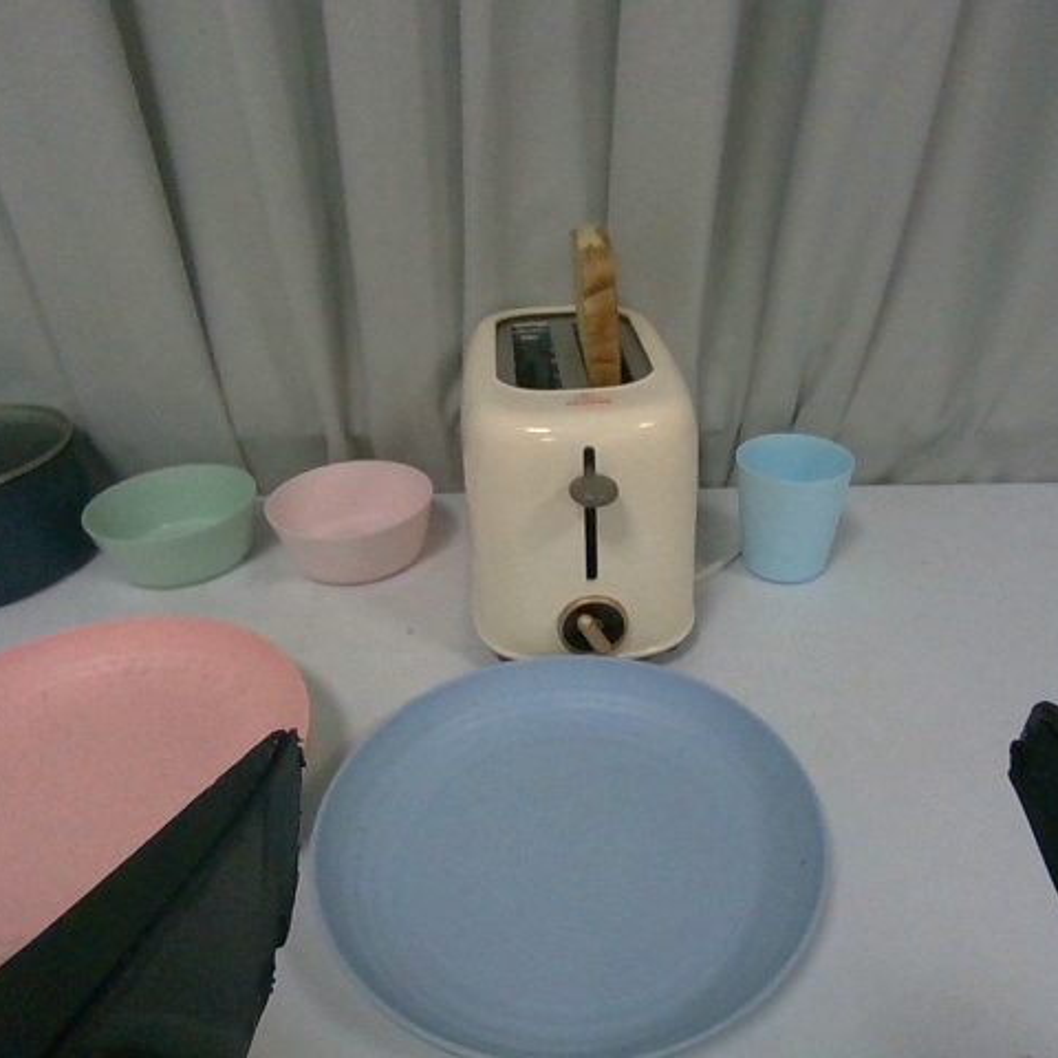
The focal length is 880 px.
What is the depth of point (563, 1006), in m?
0.34
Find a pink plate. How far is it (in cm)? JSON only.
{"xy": [14, 781], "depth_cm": 45.6}
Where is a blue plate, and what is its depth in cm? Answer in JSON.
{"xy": [567, 858], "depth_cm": 40.6}
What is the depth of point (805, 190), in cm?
57.6
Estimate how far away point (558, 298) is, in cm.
62.9
